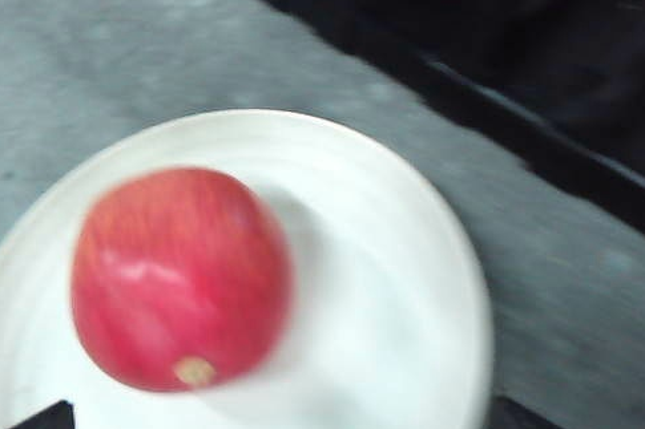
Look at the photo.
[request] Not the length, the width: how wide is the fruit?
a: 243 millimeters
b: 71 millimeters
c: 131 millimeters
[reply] b: 71 millimeters
